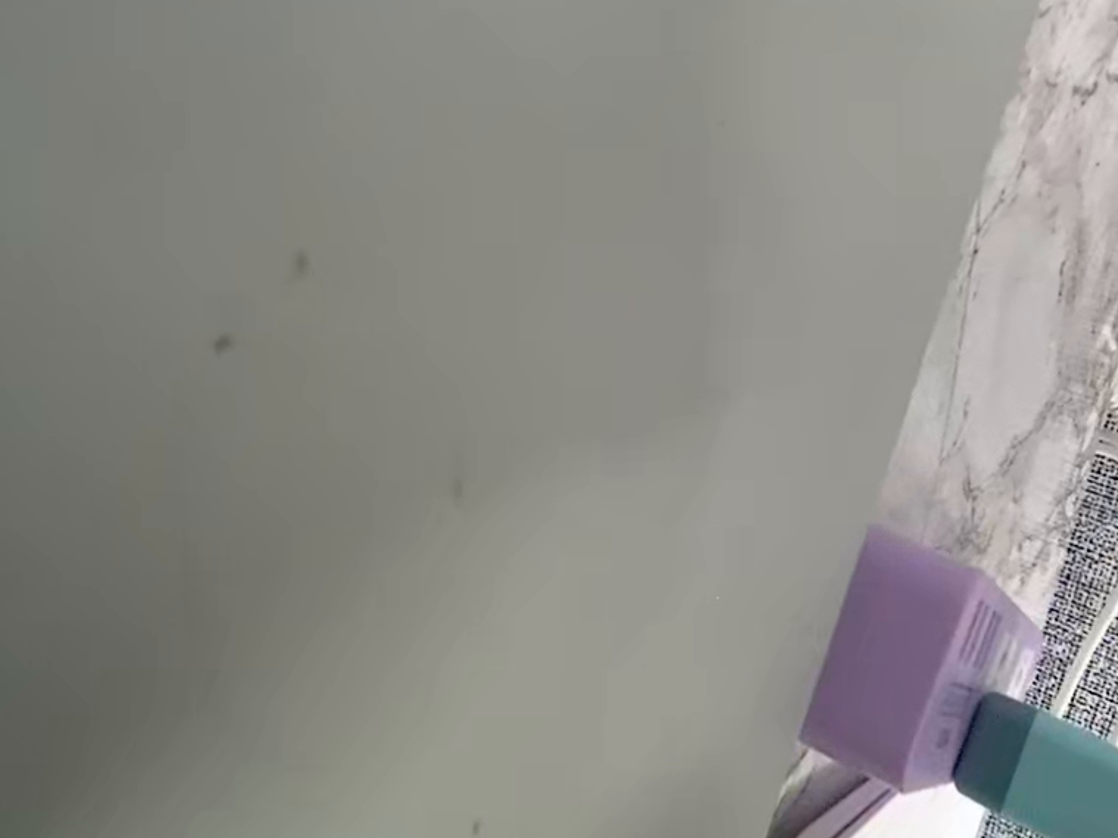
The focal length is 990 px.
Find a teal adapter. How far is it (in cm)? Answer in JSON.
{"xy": [1065, 794], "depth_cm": 24.5}
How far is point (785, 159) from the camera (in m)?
0.113
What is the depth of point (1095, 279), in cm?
37.2
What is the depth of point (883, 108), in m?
0.131
